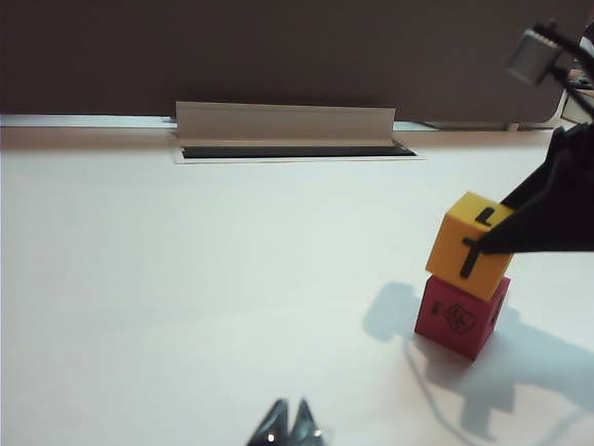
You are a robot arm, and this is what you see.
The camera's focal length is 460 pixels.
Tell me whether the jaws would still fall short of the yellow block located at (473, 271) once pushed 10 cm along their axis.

yes

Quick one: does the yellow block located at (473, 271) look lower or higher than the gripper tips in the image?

higher

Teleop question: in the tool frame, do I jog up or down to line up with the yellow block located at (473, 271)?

down

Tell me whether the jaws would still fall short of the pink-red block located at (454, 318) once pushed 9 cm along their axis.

yes

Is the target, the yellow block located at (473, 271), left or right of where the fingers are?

right

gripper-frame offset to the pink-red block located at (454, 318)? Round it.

9 cm right / 15 cm down / 21 cm forward

